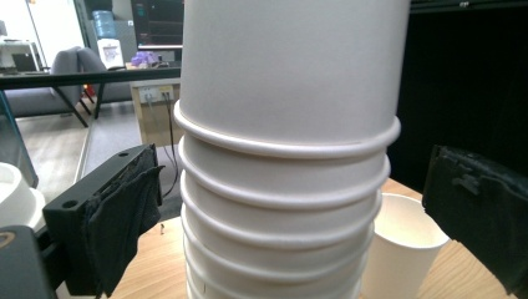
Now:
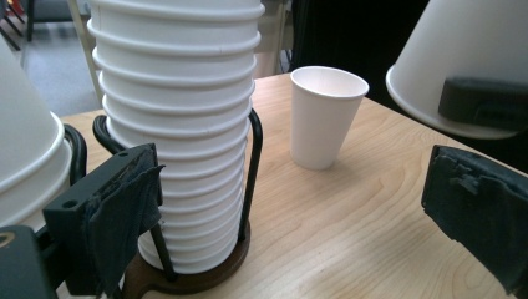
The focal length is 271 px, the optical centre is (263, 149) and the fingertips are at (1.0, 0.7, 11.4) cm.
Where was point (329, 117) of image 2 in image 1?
[405, 267]
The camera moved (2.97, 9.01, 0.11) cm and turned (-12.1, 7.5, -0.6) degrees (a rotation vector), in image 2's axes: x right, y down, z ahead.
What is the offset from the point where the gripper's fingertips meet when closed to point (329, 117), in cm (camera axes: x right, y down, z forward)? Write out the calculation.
Match in image 1: (405, 267)
Lens distortion: small
Without the rotation = (405, 267) rotated by (12.1, -7.5, 0.6) degrees = (354, 200)
Disparity in y = 200 − 117 = 83 px
Pixels from centre = 200 − 149 = 51 px
Depth = (focal length × move down − pixels from centre × move ahead) ÷ disparity = (271 × 9.01 − 51 × 0.11) ÷ 83 = (2441.71 − 5.61) ÷ 83 = 2436.1 ÷ 83 = 29.4 cm
Right of the camera = (x − centre x) × depth ÷ focal length = (329 − 263) × 29.4 ÷ 271 = 7.2 cm
Down from the camera = (y − centre y) × depth ÷ focal length = (117 − 149) × 29.4 ÷ 271 = -3.5 cm
From the fingertips = (right, down, depth) − fingertips = (7.2, -3.5, 29.4) − (1.0, 0.7, 11.4) = (6.2, -4.2, 18.0) cm
Between the fingers? no
